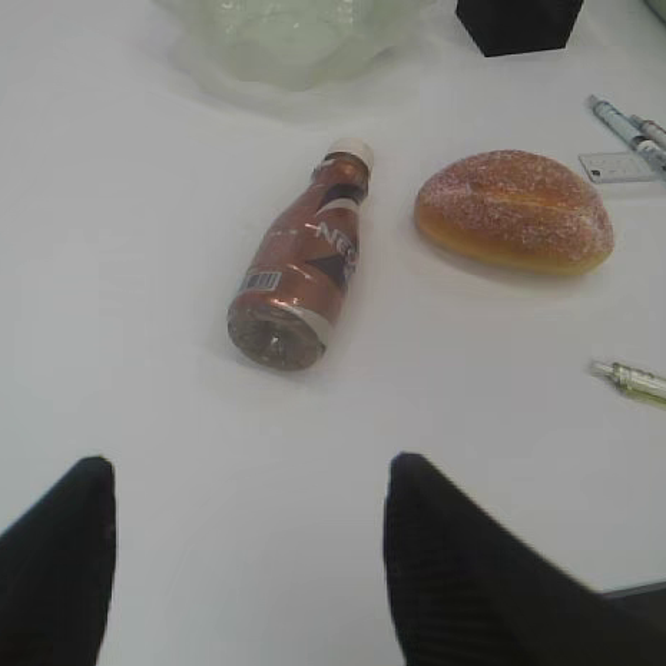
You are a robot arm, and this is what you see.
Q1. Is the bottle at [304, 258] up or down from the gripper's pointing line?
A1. Move the gripper down.

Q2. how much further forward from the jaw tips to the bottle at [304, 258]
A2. The bottle at [304, 258]: 0.267 m.

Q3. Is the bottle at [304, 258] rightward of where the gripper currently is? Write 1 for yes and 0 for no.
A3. 1

